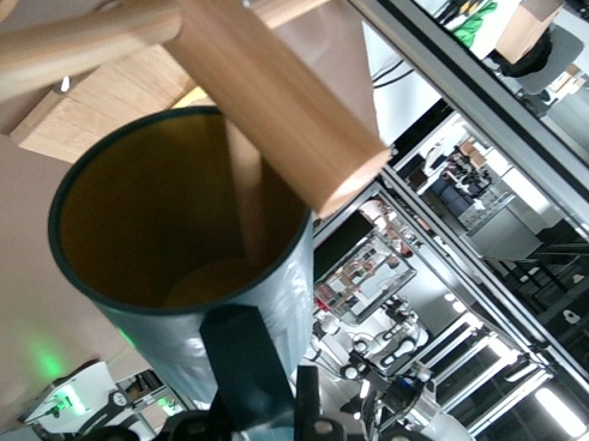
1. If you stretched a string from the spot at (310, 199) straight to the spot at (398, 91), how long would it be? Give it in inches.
About 46.2 in.
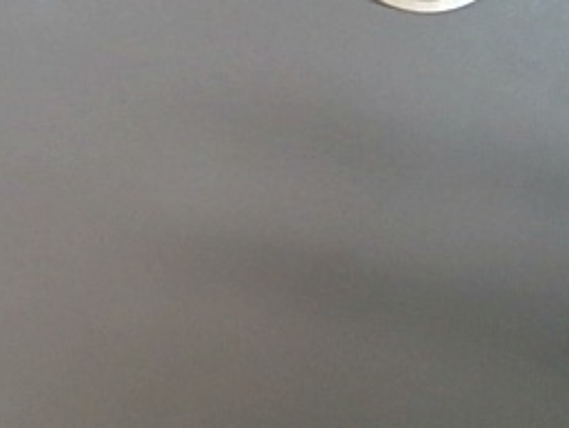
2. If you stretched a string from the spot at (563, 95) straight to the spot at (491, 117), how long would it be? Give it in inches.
About 2.0 in.
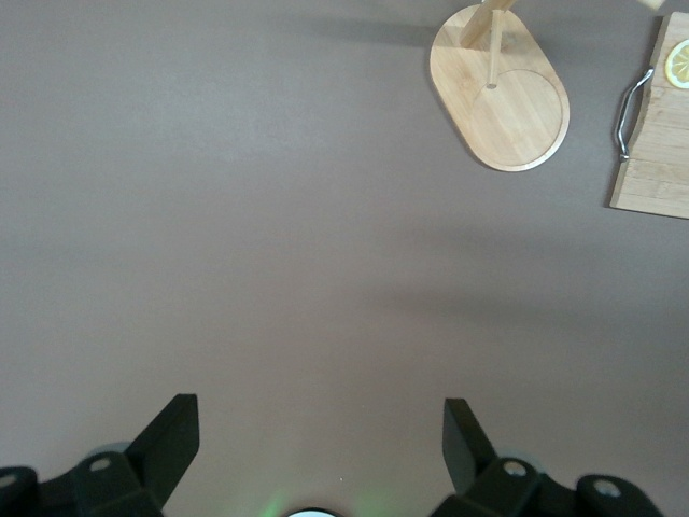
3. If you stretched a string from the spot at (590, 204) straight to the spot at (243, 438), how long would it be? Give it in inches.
About 24.8 in.
